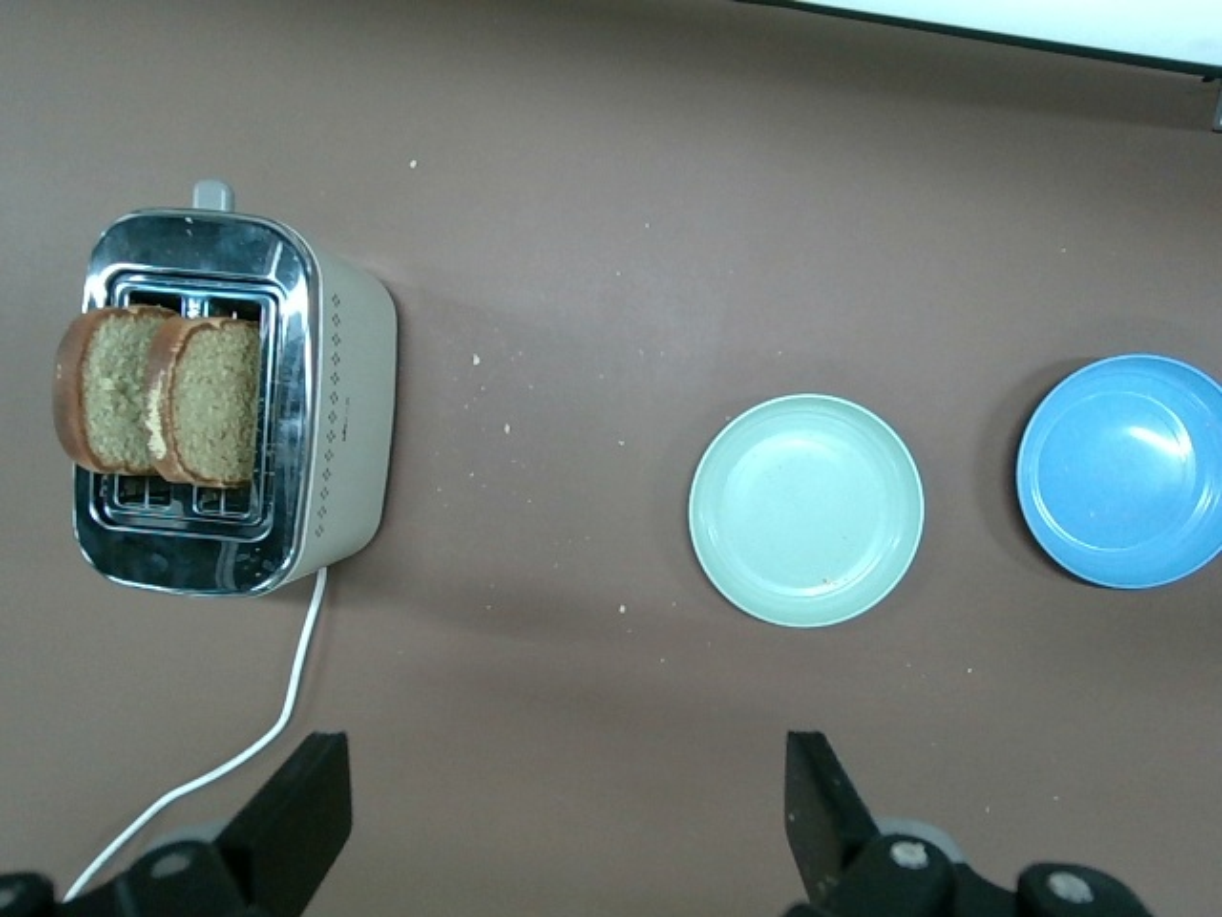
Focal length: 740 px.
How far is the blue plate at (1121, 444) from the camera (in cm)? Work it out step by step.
True size ≈ 19.6 cm
Opposite edges: (1119, 356), (1119, 587)
Size in the image = 587 − 356 = 231 px
Depth = focal length × true size ÷ size in the image = 740 × 19.6 ÷ 231 = 62.8 cm
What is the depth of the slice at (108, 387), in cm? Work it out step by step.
True size ≈ 10.0 cm
Opposite edges: (95, 470), (121, 307)
Size in the image = √((121 − 95)² + (470 − 307)²) = 165 px
Depth = focal length × true size ÷ size in the image = 740 × 10.0 ÷ 165 = 44.8 cm
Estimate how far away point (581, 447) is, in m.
0.650
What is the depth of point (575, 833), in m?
0.668
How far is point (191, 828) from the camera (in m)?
0.673
